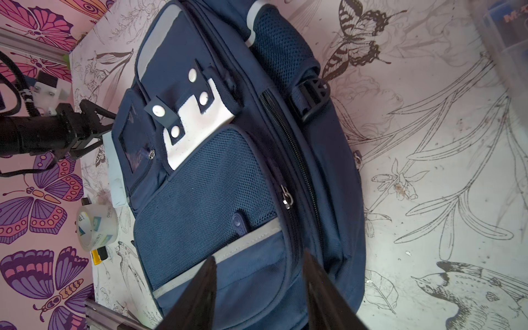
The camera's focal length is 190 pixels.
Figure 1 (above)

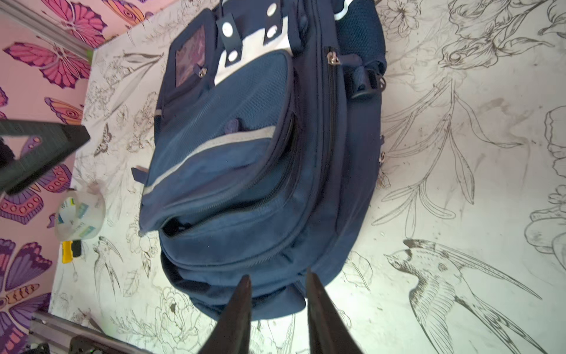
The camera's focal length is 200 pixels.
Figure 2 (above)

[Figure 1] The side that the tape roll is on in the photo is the left.
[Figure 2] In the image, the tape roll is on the left.
